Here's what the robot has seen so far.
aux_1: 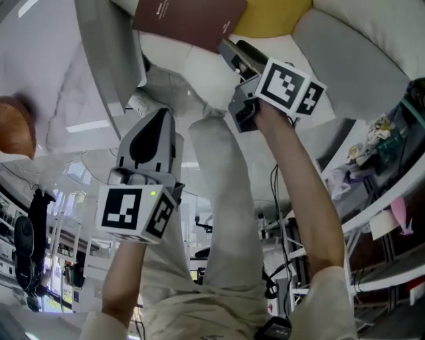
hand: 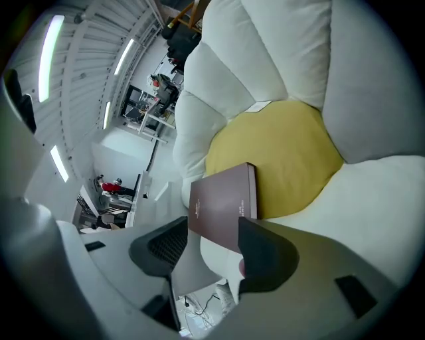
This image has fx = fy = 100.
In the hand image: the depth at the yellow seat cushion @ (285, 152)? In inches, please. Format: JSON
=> {"answer_in": 6.0}
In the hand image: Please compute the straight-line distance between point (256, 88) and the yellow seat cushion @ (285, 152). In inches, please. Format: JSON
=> {"answer_in": 9.0}
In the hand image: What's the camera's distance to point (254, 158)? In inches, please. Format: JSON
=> {"answer_in": 7.9}
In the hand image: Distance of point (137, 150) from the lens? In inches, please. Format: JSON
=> {"answer_in": 147.8}
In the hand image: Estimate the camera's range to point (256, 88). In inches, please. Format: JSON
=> {"answer_in": 9.3}
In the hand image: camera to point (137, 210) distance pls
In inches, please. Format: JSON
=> {"answer_in": 9.9}
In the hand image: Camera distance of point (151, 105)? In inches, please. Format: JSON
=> {"answer_in": 83.7}
